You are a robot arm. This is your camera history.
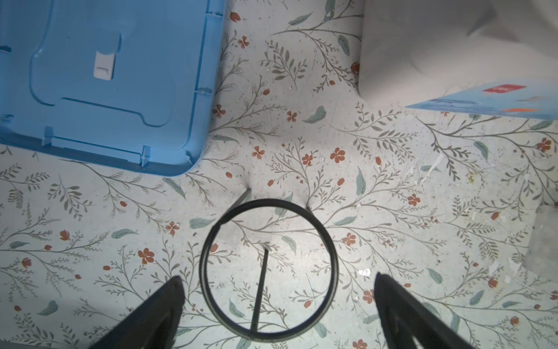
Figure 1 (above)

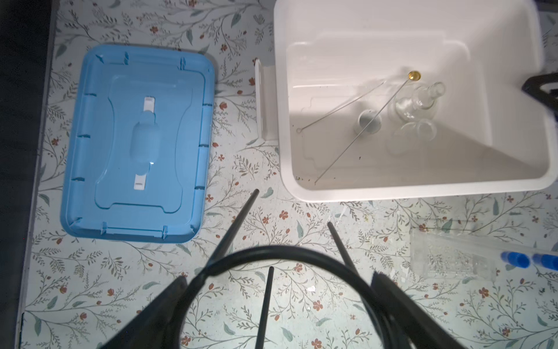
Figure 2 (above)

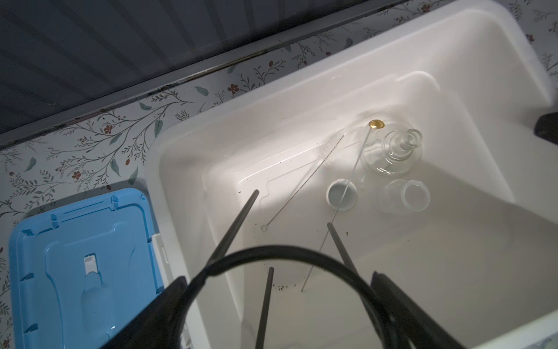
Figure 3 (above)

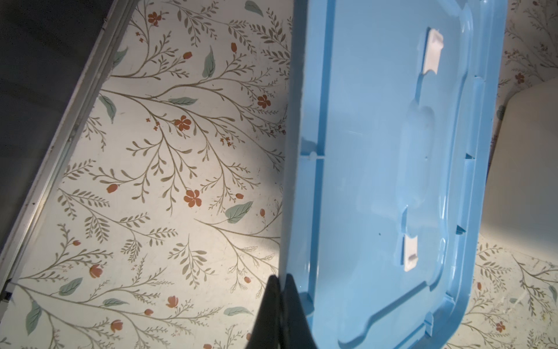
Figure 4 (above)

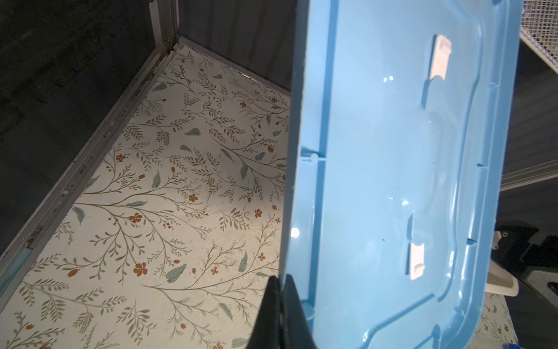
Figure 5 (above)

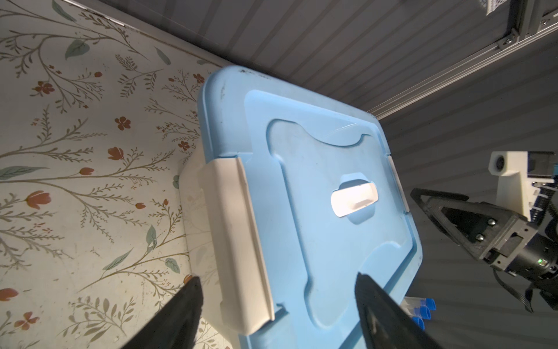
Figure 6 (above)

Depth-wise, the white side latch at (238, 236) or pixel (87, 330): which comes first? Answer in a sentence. The white side latch at (238, 236) is the nearer one.
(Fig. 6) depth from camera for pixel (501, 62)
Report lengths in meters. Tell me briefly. Roughly 0.524 m from the viewpoint.
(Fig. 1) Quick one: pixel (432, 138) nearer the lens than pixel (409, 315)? No.
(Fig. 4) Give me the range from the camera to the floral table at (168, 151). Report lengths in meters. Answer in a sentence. The depth is 0.210 m.
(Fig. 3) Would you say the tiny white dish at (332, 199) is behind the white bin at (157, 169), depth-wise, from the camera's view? Yes.
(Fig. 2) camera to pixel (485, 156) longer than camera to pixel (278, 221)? No.
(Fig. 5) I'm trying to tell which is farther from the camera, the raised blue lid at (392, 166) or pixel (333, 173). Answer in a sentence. That would be the raised blue lid at (392, 166).
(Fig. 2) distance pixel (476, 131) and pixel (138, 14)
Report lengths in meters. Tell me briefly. Looks like 0.628 m.
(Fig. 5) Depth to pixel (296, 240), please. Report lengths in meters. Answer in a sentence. It's roughly 0.096 m from the lens.
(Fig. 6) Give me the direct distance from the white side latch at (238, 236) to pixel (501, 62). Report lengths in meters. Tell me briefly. Approximately 0.809 m.
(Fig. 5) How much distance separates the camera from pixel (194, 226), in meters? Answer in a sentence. That's 0.351 m.
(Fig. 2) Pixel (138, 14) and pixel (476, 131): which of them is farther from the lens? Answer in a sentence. I think pixel (138, 14).
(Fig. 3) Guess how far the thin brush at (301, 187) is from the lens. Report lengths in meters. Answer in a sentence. The camera is 0.318 m from the thin brush at (301, 187).
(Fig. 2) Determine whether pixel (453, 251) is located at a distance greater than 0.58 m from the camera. No.
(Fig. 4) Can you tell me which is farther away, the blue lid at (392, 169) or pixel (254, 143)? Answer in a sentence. Pixel (254, 143) is further.
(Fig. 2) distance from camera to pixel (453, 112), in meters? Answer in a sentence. Pixel (453, 112) sits about 0.320 m away.
